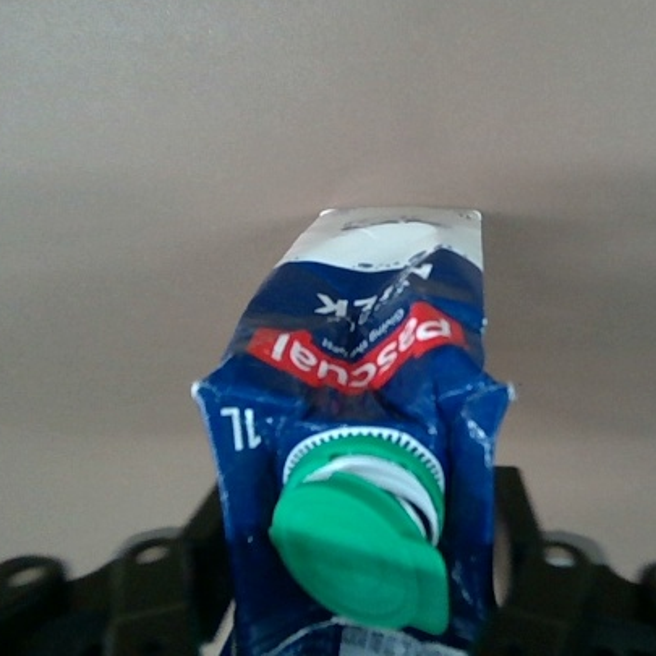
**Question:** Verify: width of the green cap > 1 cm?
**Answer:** Yes.

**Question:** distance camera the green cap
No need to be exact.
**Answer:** 11 cm.

